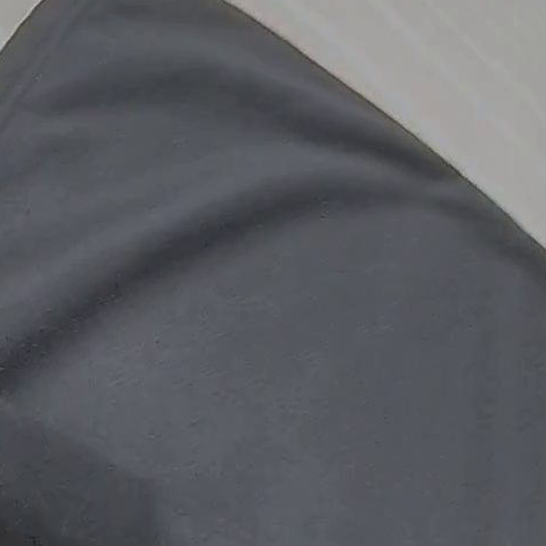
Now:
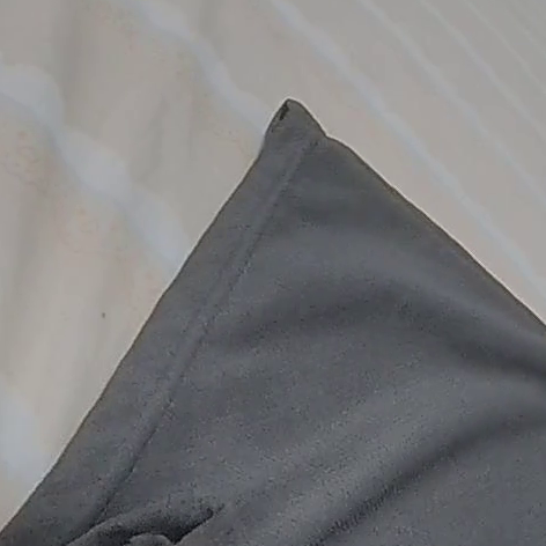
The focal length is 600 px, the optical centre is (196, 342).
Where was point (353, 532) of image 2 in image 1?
[181, 268]
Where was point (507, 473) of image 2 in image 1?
[349, 232]
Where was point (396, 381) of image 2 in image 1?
[219, 144]
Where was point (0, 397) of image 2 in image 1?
out of view
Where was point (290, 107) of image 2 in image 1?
out of view
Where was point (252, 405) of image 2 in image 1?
[68, 158]
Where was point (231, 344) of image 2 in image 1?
[46, 110]
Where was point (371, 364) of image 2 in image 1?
[192, 129]
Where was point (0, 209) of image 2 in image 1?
out of view
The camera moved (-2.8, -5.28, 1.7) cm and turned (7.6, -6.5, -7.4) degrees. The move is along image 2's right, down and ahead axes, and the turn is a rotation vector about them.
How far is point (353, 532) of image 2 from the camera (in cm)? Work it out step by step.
In image 1: (181, 268)
Lens distortion: too large to triangulate
Depth by eye ≈ 16.7 cm
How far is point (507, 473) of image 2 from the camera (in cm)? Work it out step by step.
In image 1: (349, 232)
Lens distortion: too large to triangulate
Depth by eye ≈ 20.8 cm
